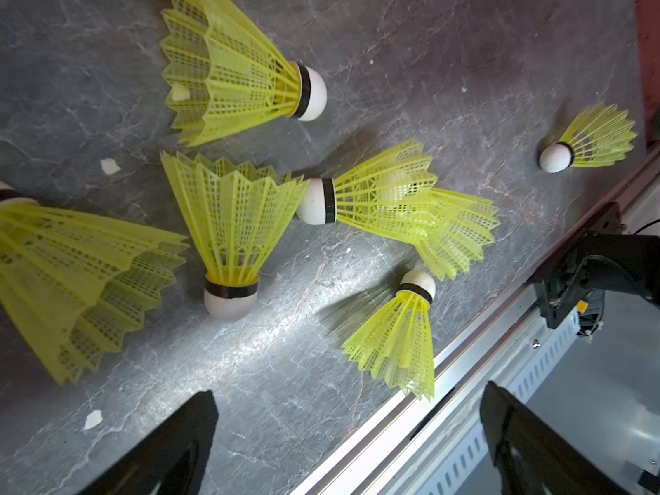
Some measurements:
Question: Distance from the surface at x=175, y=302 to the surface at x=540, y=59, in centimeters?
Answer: 39.1 cm

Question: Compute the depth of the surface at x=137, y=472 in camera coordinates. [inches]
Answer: 2.6 in

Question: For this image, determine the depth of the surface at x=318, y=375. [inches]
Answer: 7.7 in

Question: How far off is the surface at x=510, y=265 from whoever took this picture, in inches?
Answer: 11.0 in

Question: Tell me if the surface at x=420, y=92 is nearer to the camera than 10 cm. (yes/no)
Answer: no

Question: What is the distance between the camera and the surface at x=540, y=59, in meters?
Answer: 0.276 m

